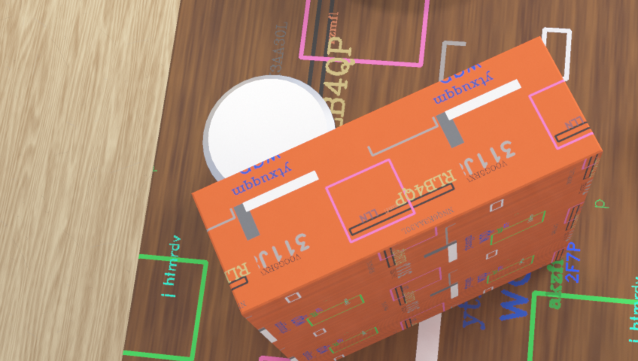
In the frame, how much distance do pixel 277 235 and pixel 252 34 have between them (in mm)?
291

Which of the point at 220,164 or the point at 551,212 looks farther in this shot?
the point at 220,164

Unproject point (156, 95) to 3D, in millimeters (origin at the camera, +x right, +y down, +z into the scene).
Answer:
(-204, -107, 1456)

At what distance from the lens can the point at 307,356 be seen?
0.657 metres

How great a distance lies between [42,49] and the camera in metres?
1.494

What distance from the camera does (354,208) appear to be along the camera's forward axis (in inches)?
20.13

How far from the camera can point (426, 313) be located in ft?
2.258

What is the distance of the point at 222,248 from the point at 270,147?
0.429 feet

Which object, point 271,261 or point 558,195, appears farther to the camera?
point 558,195

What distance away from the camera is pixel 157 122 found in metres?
1.446

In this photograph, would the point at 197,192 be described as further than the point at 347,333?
No

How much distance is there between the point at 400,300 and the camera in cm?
62.1

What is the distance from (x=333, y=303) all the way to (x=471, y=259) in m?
0.084

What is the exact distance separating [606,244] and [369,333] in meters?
0.158

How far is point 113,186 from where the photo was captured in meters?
1.429

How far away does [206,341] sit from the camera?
0.721 m

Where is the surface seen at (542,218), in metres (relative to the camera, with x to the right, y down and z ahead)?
(0.111, 0.019, 0.580)
